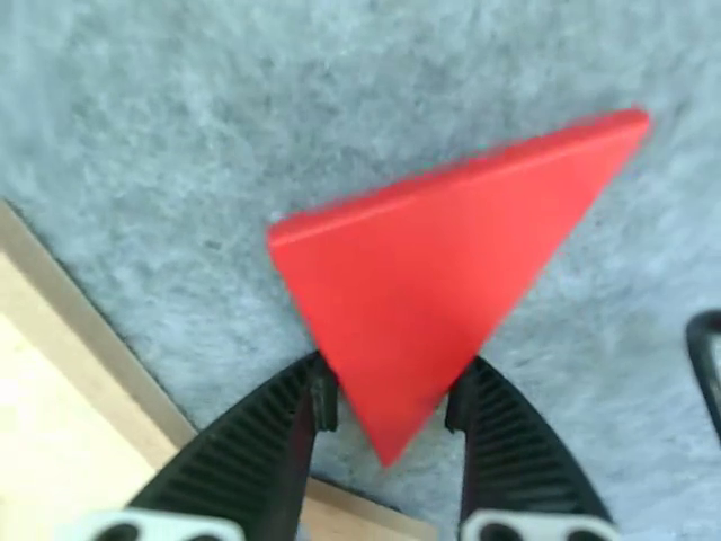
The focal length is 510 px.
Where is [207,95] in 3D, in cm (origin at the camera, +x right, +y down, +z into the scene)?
(-2.8, -3.0, 8.6)

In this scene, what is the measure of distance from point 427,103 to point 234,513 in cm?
7.3

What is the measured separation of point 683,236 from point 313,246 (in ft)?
0.243

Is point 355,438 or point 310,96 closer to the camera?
point 310,96

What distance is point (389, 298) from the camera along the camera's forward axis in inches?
3.76

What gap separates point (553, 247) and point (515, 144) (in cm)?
2.1

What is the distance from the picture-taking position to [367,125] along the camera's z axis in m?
0.090

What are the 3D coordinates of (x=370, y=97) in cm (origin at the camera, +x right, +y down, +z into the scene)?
(-0.1, -3.0, 8.7)

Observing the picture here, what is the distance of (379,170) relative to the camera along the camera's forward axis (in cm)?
9.4

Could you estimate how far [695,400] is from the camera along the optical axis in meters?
0.128

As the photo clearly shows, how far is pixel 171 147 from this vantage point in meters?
0.091

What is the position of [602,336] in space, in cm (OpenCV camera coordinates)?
(5.2, 1.5, 11.6)

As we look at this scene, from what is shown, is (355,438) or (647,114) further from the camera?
(355,438)

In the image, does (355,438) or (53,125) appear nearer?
(53,125)

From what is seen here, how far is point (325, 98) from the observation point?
0.087 m

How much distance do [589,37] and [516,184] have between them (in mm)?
26

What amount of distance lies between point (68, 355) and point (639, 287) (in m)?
0.120

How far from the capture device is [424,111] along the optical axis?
0.089 meters

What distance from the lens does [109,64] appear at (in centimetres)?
8.3

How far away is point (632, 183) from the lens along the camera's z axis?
0.097 meters
